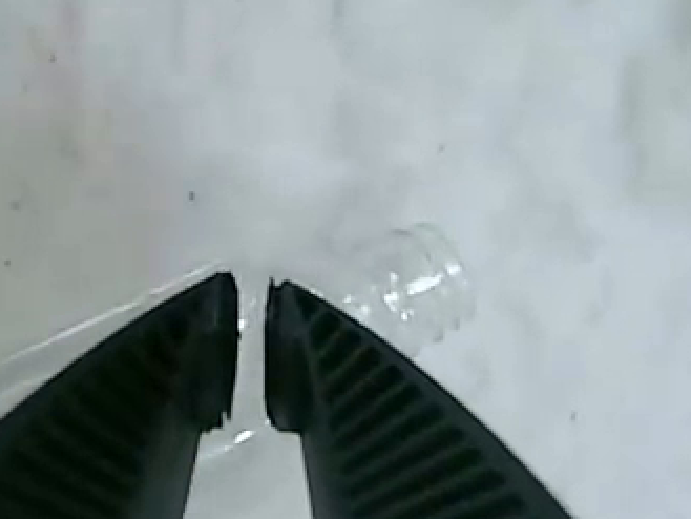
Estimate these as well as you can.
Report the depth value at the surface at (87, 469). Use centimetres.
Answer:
approx. 10 centimetres
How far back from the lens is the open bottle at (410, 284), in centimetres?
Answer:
approx. 17 centimetres
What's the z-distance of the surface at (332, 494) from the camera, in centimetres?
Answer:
approx. 10 centimetres
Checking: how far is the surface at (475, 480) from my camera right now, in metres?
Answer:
approx. 0.10 metres
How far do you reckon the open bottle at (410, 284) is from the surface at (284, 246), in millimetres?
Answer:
approx. 23 millimetres
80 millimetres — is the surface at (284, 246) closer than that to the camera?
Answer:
no
